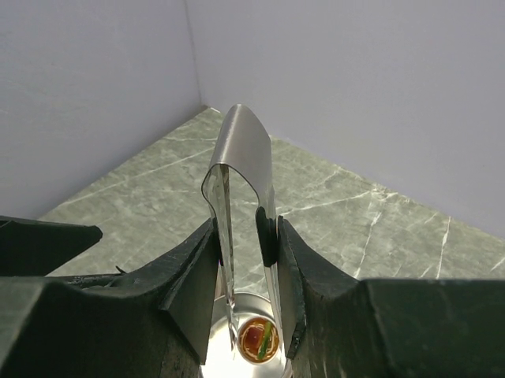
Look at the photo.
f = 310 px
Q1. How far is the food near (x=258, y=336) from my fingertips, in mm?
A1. 184 millimeters away.

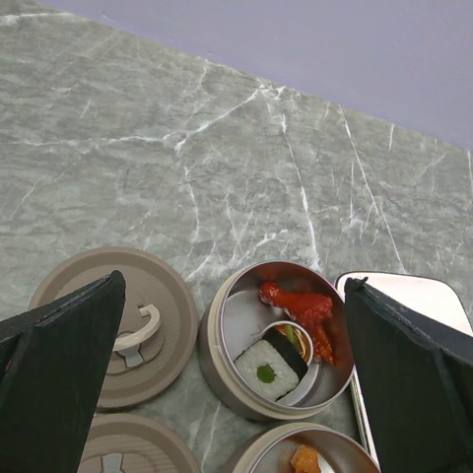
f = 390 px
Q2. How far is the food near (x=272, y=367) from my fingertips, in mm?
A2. 141 millimeters away.

